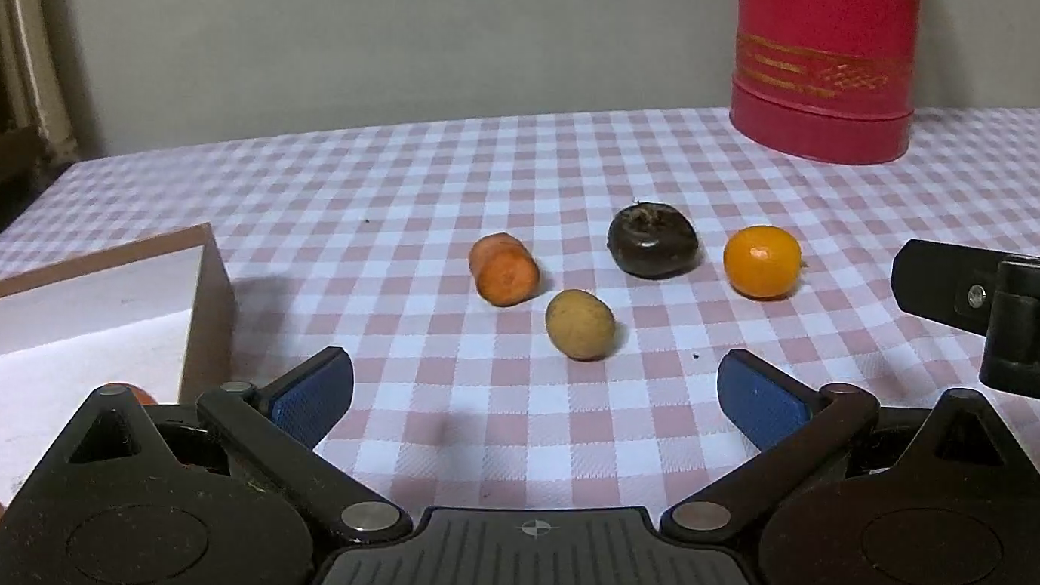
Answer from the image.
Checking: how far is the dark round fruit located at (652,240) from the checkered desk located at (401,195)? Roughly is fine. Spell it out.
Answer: seventeen centimetres
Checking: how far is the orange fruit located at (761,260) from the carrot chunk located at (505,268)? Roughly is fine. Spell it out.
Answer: eleven centimetres
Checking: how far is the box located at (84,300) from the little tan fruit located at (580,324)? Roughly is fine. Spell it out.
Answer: twenty-five centimetres
